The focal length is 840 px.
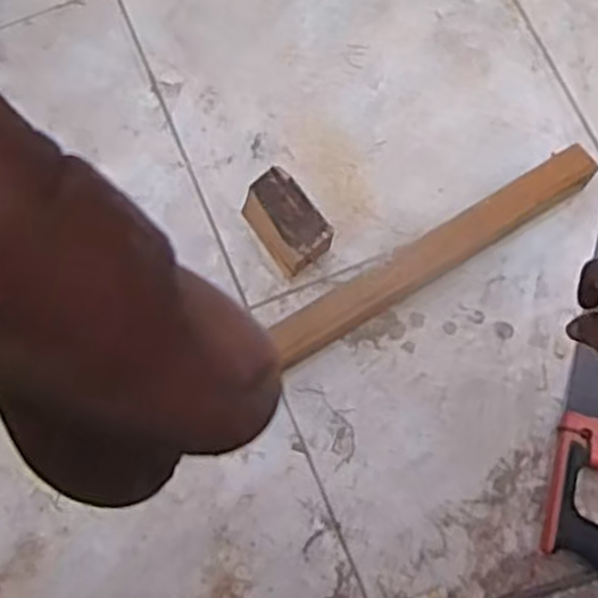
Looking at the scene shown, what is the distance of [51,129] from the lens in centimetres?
84.2

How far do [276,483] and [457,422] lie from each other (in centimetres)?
17.6

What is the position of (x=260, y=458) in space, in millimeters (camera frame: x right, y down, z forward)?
(-35, 146, 764)

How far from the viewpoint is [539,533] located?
75.0cm

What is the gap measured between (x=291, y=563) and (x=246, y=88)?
472 mm

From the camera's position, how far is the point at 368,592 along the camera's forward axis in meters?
0.736

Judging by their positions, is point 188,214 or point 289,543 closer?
point 289,543

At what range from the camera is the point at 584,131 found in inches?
33.61

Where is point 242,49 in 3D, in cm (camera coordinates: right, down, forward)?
(-5.9, -26.3, 87.7)

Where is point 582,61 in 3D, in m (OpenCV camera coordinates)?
(0.295, -0.246, 0.871)

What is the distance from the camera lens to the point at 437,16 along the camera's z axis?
2.915 feet

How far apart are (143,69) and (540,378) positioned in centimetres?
50.4

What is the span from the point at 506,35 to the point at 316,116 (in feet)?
0.725

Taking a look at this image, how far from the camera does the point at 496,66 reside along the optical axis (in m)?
0.876

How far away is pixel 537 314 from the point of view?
80.1 centimetres

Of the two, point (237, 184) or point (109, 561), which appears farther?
point (237, 184)

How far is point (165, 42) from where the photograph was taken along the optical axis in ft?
2.870

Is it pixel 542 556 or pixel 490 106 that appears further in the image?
pixel 490 106

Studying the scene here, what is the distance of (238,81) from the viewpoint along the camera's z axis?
0.868m

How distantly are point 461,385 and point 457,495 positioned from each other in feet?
0.328

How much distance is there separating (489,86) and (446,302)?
239 millimetres
